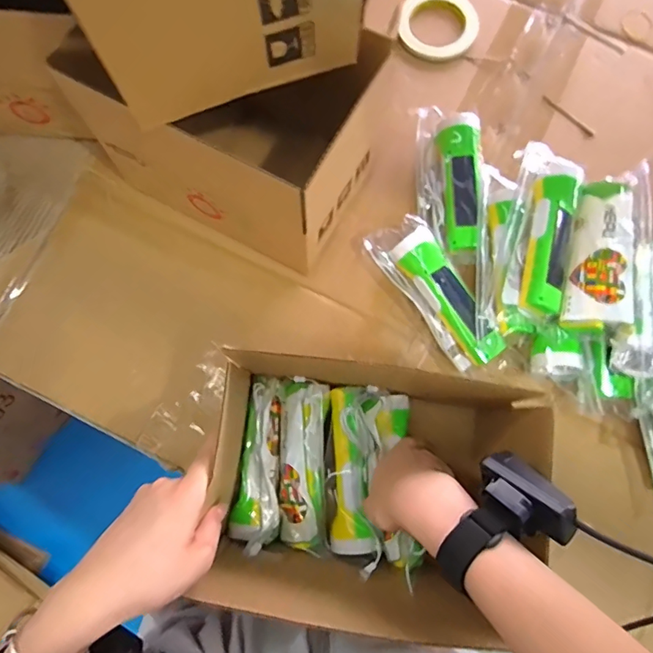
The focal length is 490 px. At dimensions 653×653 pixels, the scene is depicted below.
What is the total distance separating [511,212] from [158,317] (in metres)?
0.439

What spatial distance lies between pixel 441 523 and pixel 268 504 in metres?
0.215

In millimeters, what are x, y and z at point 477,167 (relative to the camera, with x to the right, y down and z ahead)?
(182, -192, 585)

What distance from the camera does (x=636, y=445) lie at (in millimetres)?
553

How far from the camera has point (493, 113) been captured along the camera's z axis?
651mm

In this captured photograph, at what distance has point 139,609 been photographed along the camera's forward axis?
314 mm

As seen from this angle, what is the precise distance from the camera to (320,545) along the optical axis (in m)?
0.516

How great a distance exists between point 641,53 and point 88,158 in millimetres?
752

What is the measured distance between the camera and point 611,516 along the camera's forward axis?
0.570m

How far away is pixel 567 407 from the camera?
561 millimetres

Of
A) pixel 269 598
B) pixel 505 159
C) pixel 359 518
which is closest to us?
pixel 269 598

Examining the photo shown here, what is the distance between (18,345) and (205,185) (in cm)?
30.9

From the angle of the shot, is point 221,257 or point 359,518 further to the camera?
point 221,257

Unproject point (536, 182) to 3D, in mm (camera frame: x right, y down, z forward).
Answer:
(239, -164, 554)

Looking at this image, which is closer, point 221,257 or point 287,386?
point 287,386

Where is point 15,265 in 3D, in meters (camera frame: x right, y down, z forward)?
(-0.393, -0.077, 0.615)

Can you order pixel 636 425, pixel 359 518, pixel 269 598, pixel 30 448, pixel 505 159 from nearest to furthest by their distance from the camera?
pixel 269 598 → pixel 359 518 → pixel 636 425 → pixel 505 159 → pixel 30 448

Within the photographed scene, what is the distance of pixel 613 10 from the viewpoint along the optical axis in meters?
0.681

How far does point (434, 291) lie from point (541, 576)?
0.321 metres

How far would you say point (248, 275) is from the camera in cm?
59.6

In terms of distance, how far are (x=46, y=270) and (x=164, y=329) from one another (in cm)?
16.9

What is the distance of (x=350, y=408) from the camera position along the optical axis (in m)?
0.508
